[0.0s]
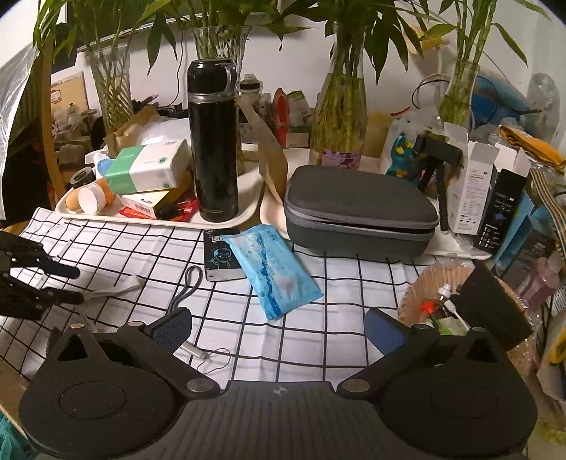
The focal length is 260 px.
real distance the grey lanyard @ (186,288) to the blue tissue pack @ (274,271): 0.116 m
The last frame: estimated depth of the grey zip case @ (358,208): 0.317 m
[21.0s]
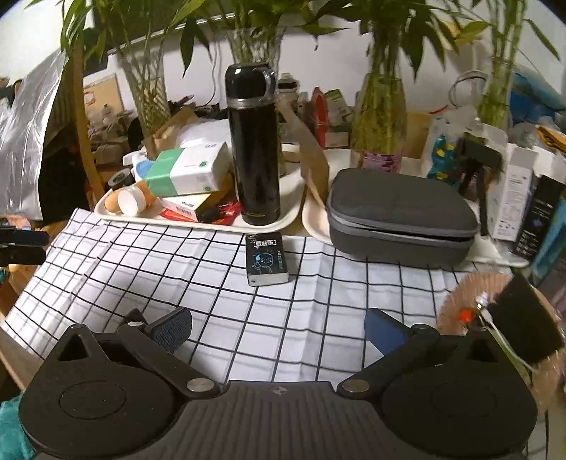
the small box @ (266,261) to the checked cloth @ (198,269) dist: 0.104 m
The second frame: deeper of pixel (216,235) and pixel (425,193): pixel (216,235)
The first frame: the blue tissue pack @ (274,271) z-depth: 0.314 m
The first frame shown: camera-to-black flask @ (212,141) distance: 0.324 m
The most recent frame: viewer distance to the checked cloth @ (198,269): 0.365 m
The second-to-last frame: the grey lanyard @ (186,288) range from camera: 0.320 m
